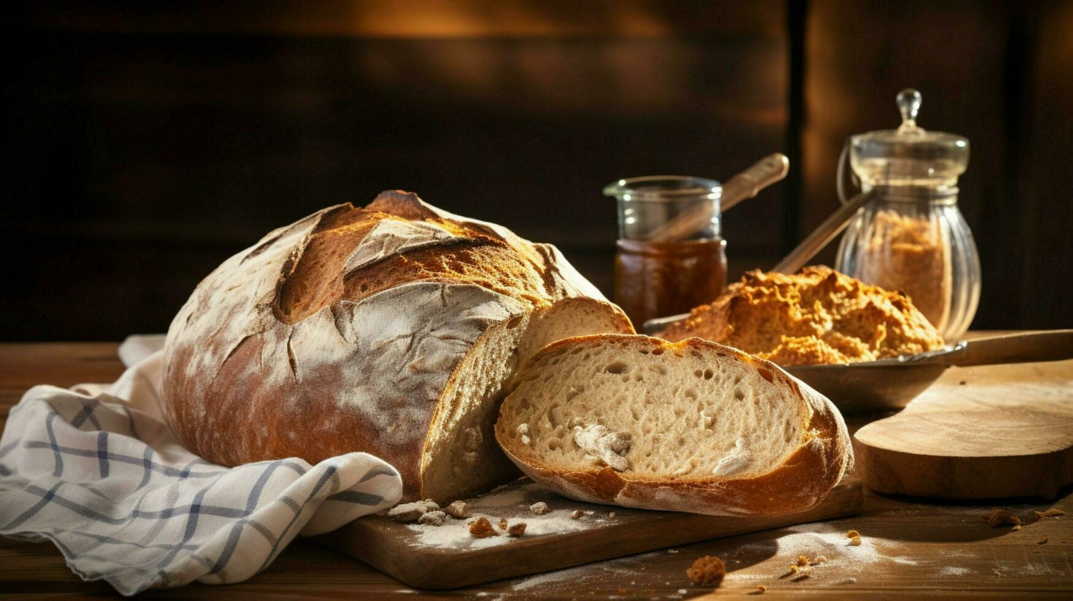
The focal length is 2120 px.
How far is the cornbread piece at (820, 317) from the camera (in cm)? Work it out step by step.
Edge pixels: (661, 336), (928, 321)
Physical size ~ 16.4 cm
Size in the image = sqrt((928 - 661)**2 + (336 - 321)**2) = 267 px
Distance from the camera = focal length * physical size / size in the image = 2120 * 16.4 / 267 = 130.2 cm
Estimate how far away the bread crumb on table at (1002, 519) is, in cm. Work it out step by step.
Edge pixels: (983, 518), (1019, 518)
Physical size ~ 2.0 cm
Size in the image = 1019 - 983 = 36 px
Distance from the camera = focal length * physical size / size in the image = 2120 * 2.0 / 36 = 117.8 cm
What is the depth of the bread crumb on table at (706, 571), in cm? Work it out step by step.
Edge pixels: (686, 571), (726, 571)
Physical size ~ 2.0 cm
Size in the image = 726 - 686 = 40 px
Distance from the camera = focal length * physical size / size in the image = 2120 * 2.0 / 40 = 106.0 cm
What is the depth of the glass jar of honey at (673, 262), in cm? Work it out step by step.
Edge pixels: (640, 177), (640, 329)
Physical size ~ 10.1 cm
Size in the image = 329 - 177 = 152 px
Distance from the camera = focal length * physical size / size in the image = 2120 * 10.1 / 152 = 140.9 cm
